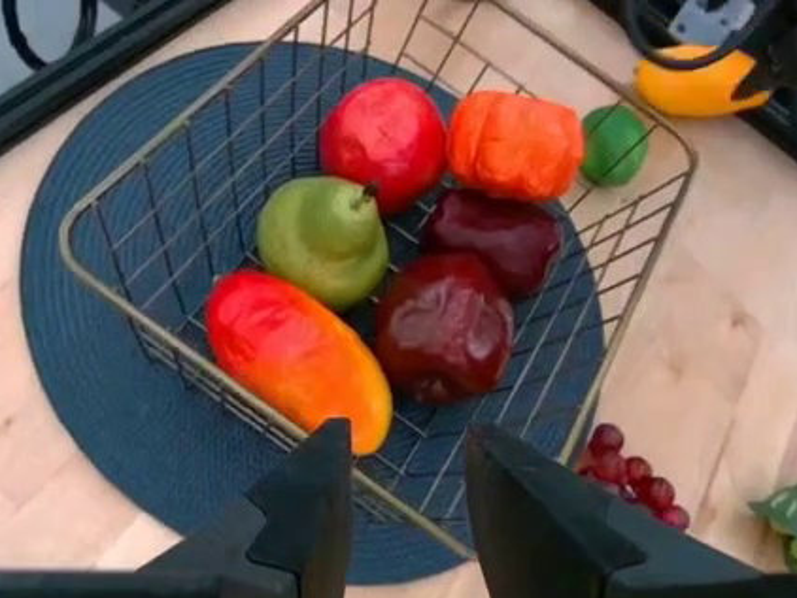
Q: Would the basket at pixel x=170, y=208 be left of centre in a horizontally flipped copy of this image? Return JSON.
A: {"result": "no"}
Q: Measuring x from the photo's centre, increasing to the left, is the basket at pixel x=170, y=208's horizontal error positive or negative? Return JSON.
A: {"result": "positive"}
